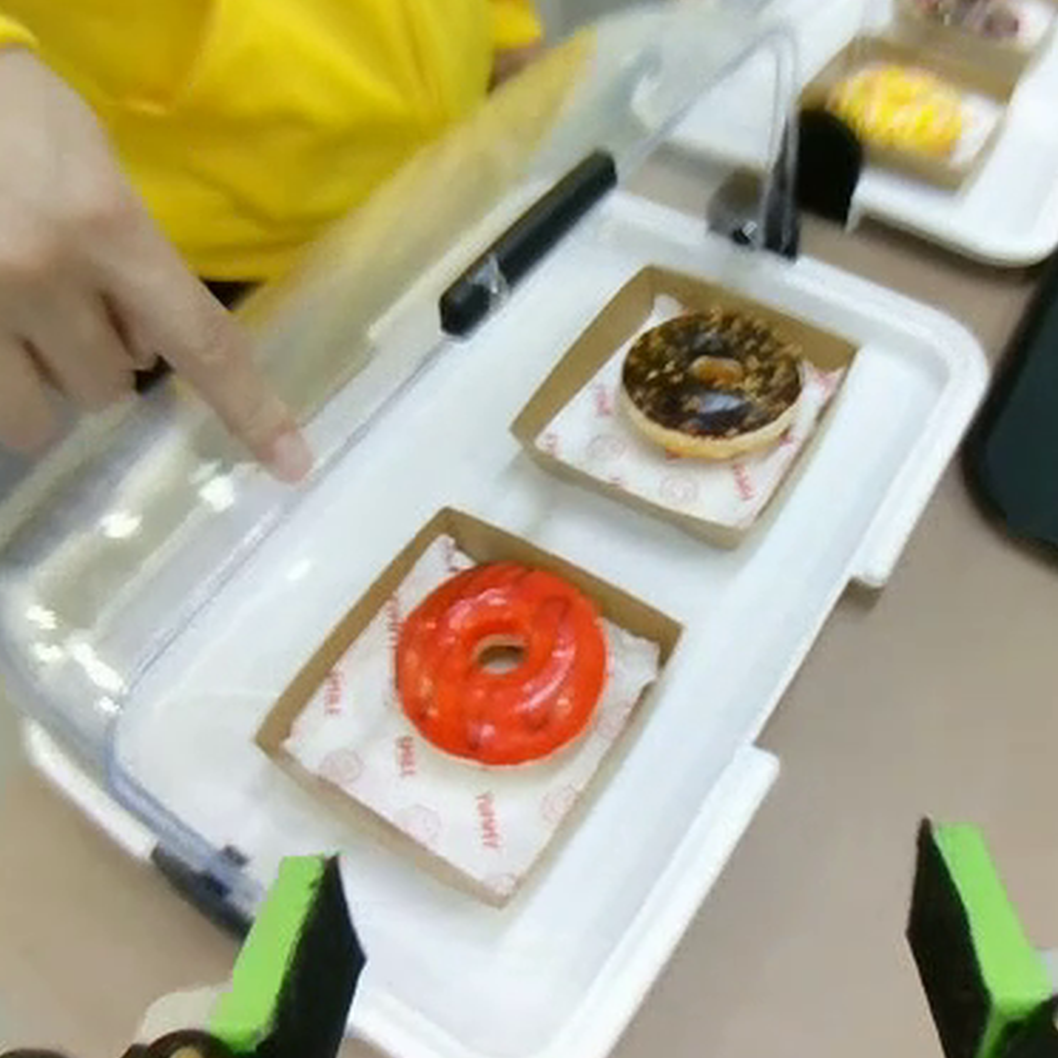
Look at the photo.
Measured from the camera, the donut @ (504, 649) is 44.7 centimetres away.
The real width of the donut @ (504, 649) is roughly 8.8 centimetres.
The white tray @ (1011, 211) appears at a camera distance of 61.3 centimetres.
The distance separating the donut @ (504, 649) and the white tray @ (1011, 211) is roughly 45.3 centimetres.
